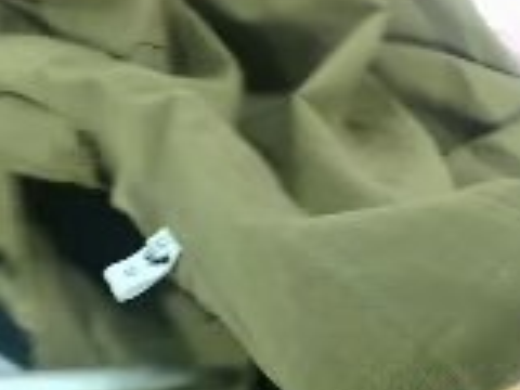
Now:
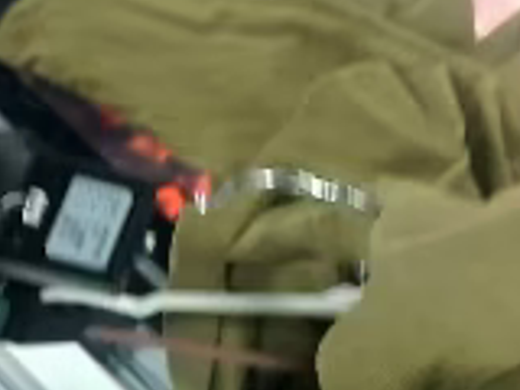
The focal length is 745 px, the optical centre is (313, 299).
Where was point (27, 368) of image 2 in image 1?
out of view
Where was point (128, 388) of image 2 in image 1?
out of view
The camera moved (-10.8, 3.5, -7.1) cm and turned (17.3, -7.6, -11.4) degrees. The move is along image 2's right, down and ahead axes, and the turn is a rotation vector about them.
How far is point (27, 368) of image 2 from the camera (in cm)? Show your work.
Same point in image 1: out of view, so can't triangulate
Estimated depth ≈ 54.0 cm
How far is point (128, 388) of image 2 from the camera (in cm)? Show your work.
Same point in image 1: out of view, so can't triangulate
Estimated depth ≈ 54.2 cm
